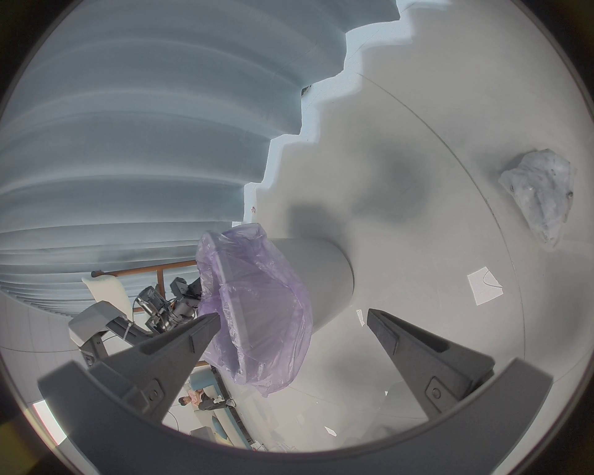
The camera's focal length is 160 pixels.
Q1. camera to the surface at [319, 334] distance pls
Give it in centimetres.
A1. 37.7 centimetres or so.

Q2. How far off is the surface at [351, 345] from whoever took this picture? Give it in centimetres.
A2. The surface at [351, 345] sits about 30.1 centimetres away.

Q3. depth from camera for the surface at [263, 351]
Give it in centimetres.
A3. The camera is 13.1 centimetres from the surface at [263, 351].

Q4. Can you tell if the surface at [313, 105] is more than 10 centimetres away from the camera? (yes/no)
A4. yes

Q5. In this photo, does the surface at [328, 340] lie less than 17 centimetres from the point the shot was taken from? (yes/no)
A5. no

